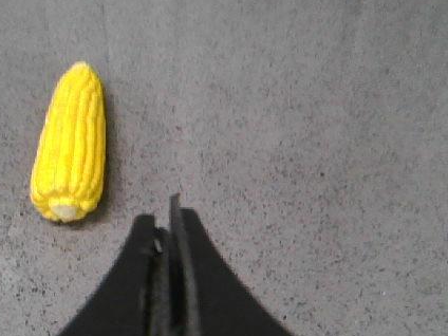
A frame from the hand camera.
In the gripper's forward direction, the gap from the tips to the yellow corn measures 222 mm.
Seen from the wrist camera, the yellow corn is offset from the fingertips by 66 mm left.
